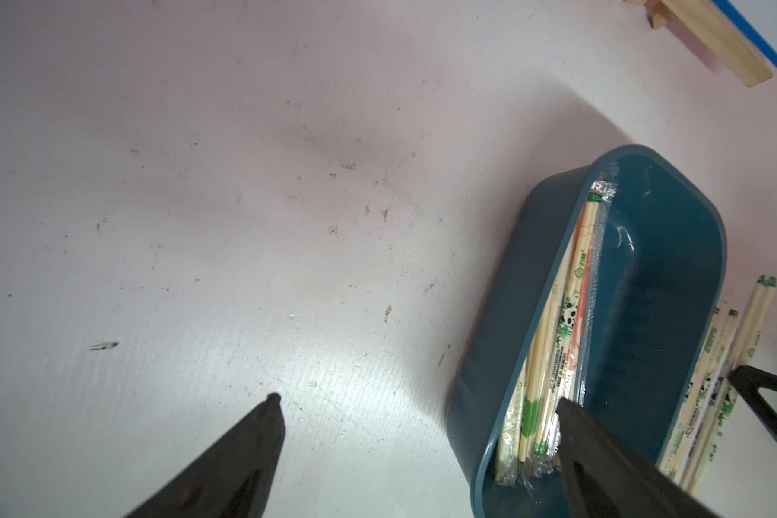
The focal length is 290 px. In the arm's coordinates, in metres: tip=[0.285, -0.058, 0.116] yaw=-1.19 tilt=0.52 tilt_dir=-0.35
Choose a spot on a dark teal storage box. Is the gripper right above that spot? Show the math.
Dark teal storage box: at (663, 249)
Where the gripper would land: (359, 323)
Offset right in the image ≈ 0.257 m
Offset up in the image ≈ 0.042 m
Image right, in the arm's axes = (cos(yaw), sin(yaw)) = (cos(-1.19), sin(-1.19)) = (0.372, -0.928)
Image up, in the arm's axes = (-sin(yaw), cos(yaw)) = (0.928, 0.372)
Move = offset right * image right + offset up * image up = 0.257 * (0.372, -0.928) + 0.042 * (0.928, 0.372) = (0.135, -0.223) m
Goal = tip + move = (0.285, -0.058) + (0.135, -0.223) = (0.420, -0.281) m
Distance to move = sqrt(0.135^2 + (-0.223)^2) = 0.261 m
Lined up (within 0.02 m)? 0.261 >= 0.02, so no
